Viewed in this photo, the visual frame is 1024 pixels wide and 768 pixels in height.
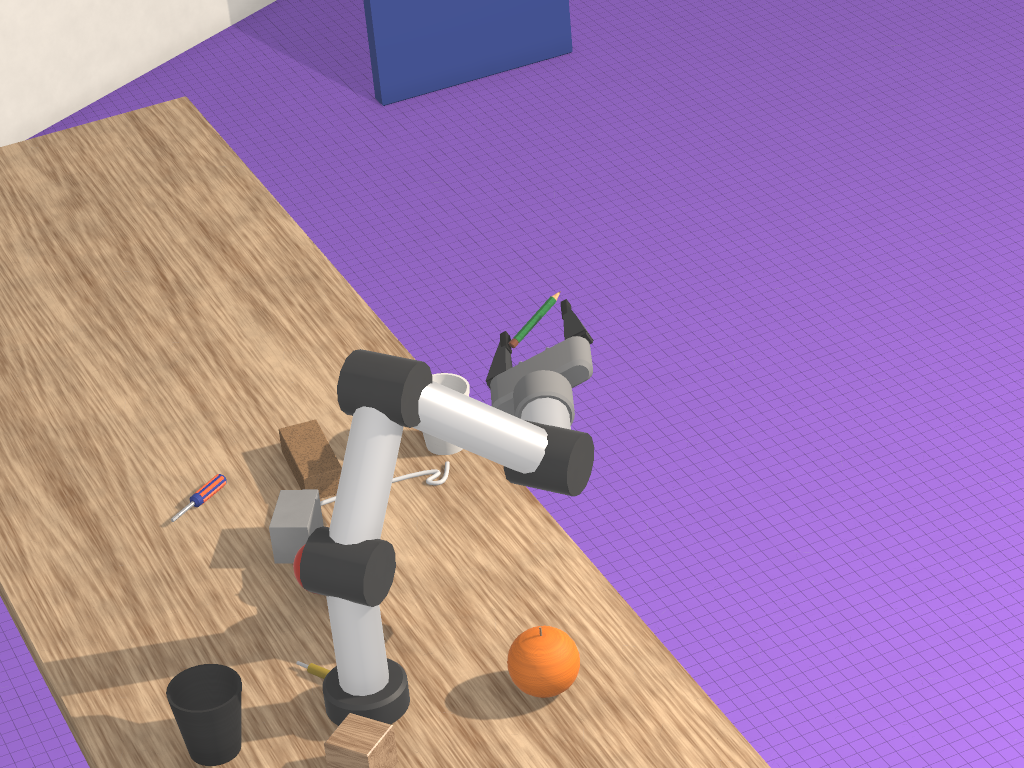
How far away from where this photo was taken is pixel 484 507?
299.6cm

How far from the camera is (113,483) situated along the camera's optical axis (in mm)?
3098

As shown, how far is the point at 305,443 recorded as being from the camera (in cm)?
307.4

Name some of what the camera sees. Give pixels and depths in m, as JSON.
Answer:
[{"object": "screwdriver", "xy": [204, 494], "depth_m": 3.041}, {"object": "box", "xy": [311, 458], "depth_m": 3.047}]

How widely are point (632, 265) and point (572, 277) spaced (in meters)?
0.120

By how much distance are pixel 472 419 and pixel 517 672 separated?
263mm

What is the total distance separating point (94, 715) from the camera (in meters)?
2.741

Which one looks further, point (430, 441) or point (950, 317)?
point (950, 317)

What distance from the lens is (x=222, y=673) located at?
104.97 inches

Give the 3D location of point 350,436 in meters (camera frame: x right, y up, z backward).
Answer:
(-0.160, -0.052, -2.611)

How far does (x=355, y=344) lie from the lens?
10.873ft

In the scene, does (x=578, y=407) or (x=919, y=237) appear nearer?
(x=578, y=407)

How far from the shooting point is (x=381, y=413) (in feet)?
8.522

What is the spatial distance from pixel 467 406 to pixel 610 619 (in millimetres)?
315

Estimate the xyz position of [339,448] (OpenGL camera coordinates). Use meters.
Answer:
(-0.204, -0.076, -3.121)

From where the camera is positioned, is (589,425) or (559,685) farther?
(589,425)

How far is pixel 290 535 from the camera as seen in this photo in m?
2.914

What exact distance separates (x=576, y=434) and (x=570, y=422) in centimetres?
8.9
